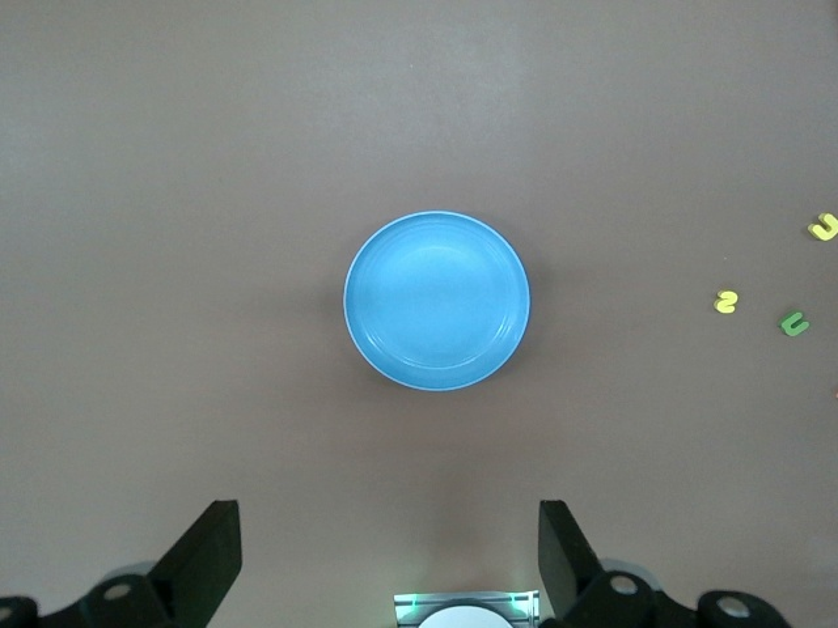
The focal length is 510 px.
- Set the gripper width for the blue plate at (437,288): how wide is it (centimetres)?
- 19.6cm
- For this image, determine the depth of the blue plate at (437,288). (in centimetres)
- 55.3cm
